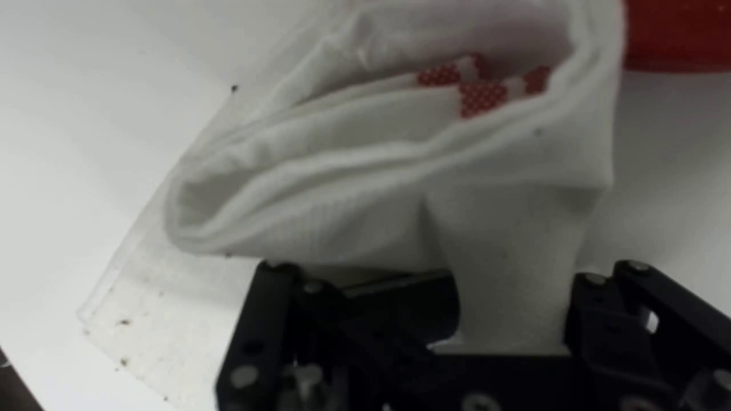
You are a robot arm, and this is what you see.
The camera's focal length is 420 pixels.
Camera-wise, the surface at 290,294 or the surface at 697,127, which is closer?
surface at 290,294
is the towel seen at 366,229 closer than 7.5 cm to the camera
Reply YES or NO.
NO
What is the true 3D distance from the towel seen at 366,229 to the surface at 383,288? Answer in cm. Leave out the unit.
2
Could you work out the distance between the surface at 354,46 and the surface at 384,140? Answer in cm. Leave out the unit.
3
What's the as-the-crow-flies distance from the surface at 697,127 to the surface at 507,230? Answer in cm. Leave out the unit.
8
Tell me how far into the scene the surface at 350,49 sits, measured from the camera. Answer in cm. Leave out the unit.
13
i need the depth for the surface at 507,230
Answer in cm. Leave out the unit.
13
